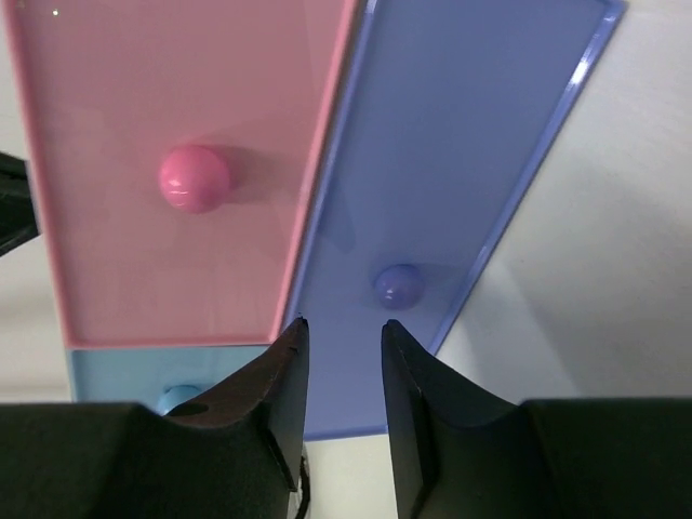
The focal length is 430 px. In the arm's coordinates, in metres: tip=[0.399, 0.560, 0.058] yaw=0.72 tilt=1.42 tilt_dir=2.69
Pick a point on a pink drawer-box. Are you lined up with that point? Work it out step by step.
Pink drawer-box: at (176, 114)
Where the gripper would land if it went straight down: (494, 333)
Gap right in the image ≈ 0.030 m, after correcting for the viewing angle (in raw pixels, the point is left of the landing spot)
Gap up in the image ≈ 0.051 m
Image right, in the arm's axes = (cos(yaw), sin(yaw)) = (cos(0.72), sin(0.72)) = (0.752, 0.659)
Image up, in the arm's axes = (-sin(yaw), cos(yaw)) = (-0.659, 0.752)
Move = gap right × image right + gap up × image up = 0.030 × (0.752, 0.659) + 0.051 × (-0.659, 0.752) = (-0.011, 0.058) m
New position = tip + move = (0.399, 0.560) + (-0.011, 0.058) = (0.388, 0.618) m
Length of the move = √((-0.011)² + 0.058²) = 0.059 m
Lined up (within 0.02 m)? 0.059 ≥ 0.02, so no
